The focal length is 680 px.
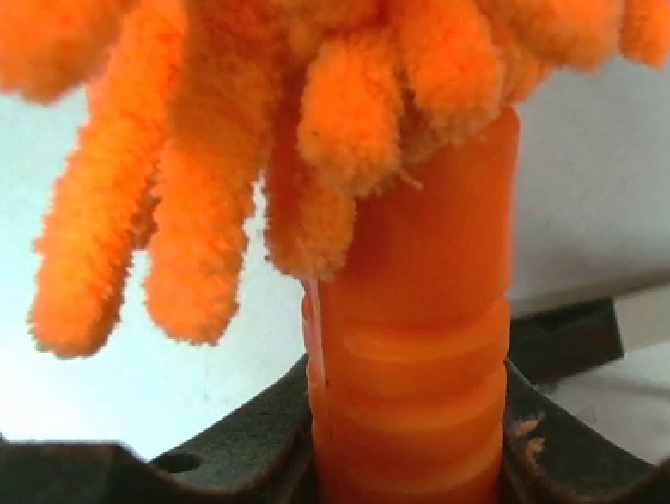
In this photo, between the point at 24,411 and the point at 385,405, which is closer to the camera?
the point at 385,405

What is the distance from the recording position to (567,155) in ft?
1.067

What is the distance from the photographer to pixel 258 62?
0.062 metres

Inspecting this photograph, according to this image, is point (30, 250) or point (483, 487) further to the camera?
point (30, 250)

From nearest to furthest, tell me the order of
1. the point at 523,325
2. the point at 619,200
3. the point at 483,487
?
the point at 483,487 < the point at 523,325 < the point at 619,200

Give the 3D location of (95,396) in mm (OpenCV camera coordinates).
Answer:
(-94, 57, 281)

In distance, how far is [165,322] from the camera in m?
0.063

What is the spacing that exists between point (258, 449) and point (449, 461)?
0.023 m

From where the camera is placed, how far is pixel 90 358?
28.2cm

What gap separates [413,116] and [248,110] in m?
0.015

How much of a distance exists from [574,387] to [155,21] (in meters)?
0.281

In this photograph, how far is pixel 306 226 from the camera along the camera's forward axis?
0.214 ft

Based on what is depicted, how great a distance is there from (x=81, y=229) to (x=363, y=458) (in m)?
0.042

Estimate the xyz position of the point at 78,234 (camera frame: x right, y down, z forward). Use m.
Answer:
(-0.023, -0.001, 0.063)

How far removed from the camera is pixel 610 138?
0.330 metres

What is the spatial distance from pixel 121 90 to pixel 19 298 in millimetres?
241

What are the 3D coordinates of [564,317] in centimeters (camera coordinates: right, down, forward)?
(9.0, 2.6, 25.8)

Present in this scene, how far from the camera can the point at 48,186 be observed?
0.946ft

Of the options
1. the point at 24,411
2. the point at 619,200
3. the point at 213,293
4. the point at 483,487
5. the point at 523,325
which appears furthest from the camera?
the point at 619,200

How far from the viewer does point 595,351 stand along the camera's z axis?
25.9 cm

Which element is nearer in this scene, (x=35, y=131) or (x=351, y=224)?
(x=351, y=224)

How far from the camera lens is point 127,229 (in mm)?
66

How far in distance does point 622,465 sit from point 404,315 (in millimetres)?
31
